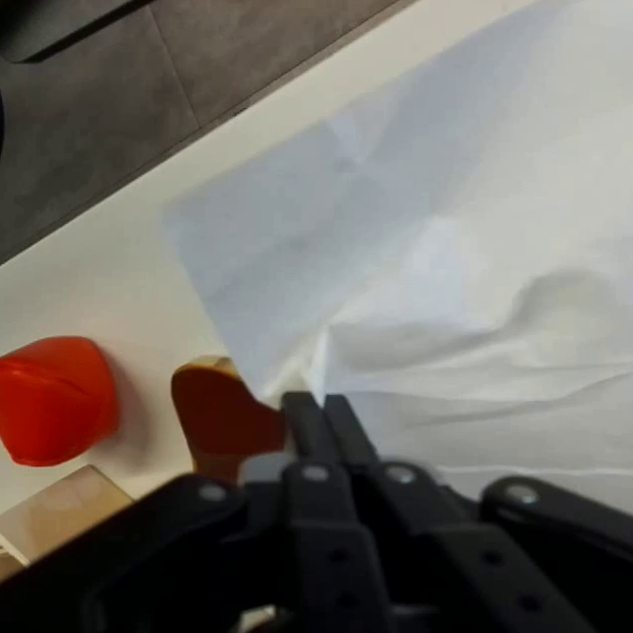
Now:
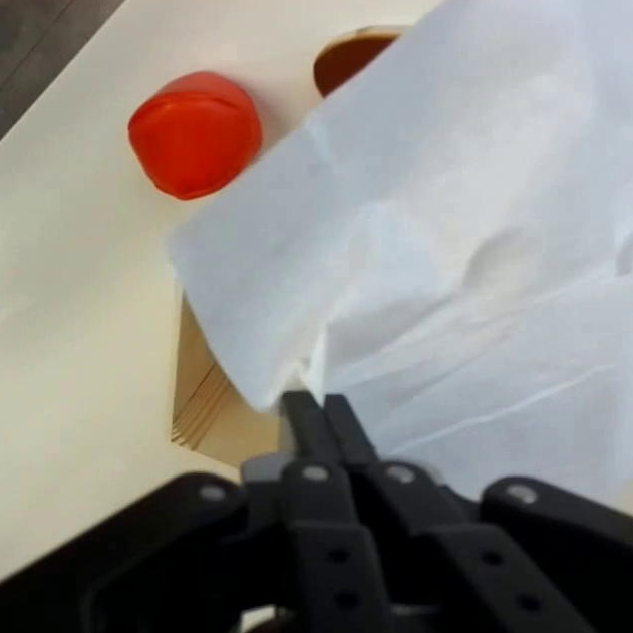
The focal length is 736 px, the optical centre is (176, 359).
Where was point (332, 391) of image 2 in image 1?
moved
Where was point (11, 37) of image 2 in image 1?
[80, 182]
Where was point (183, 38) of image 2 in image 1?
[74, 299]
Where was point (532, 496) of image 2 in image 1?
on the gripper
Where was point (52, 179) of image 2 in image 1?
out of view
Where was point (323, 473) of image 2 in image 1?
on the gripper
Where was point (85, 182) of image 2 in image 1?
out of view
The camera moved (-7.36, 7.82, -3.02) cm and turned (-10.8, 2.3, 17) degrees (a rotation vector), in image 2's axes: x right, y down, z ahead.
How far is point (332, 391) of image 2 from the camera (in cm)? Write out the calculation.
In image 1: it moved, so can't triangulate
Depth by eye: about 16.7 cm
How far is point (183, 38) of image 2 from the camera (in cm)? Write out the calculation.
In image 1: (74, 299)
Lens distortion: small
Corrected for the turn = (74, 299) rotated by (10.8, -2.3, -17) degrees = (6, 195)
Parallax in x = 6 - 183 = -177 px
Pixels from centre = 6 - 176 = -170 px
Depth = (focal length * move right - pixels from centre * move ahead) / parallax = (736 * (-7.36) - (-170) * (-3.02)) / (-177) = (-5416.96 - 513.4) / (-177) = -5930.36 / (-177) = 33.5 cm
